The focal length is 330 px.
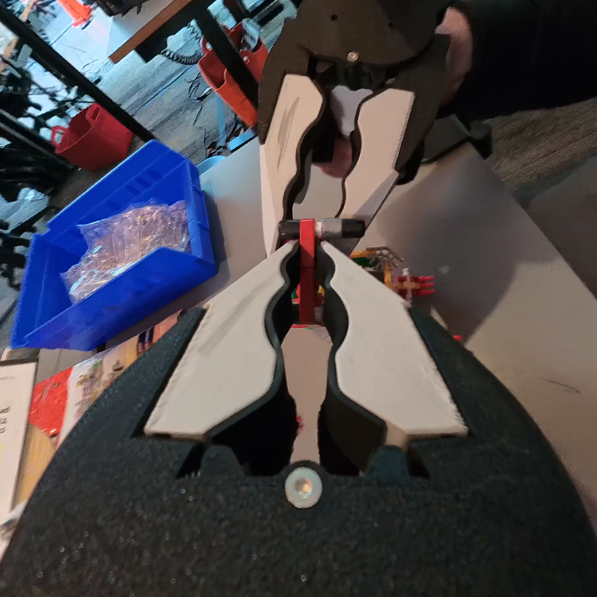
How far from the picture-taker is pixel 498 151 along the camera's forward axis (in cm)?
105.4

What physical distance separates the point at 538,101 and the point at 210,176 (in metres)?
0.463

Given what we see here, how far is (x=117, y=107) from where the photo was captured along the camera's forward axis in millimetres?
1218

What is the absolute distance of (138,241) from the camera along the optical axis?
493 mm

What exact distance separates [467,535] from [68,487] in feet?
0.208

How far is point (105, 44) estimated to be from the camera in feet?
11.530

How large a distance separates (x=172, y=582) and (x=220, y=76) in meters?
2.221

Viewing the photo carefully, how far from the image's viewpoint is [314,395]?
33.9 centimetres

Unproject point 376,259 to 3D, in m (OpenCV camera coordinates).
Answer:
(0.046, -0.024, 0.190)

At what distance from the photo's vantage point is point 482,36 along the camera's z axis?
21.5 cm

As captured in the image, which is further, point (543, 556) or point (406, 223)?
point (406, 223)

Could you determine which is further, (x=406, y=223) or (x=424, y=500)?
(x=406, y=223)

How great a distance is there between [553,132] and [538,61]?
1.041m

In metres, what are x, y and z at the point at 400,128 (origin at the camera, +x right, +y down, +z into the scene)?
(0.050, -0.085, 0.154)

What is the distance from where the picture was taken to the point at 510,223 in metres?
0.298

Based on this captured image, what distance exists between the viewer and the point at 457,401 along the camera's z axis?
6.9 cm

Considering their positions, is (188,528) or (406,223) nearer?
(188,528)

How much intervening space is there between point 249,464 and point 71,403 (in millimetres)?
340

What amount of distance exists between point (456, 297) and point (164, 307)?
399mm

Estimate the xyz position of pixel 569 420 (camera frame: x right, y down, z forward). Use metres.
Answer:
(0.199, 0.088, 0.238)

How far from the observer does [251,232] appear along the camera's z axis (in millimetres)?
459
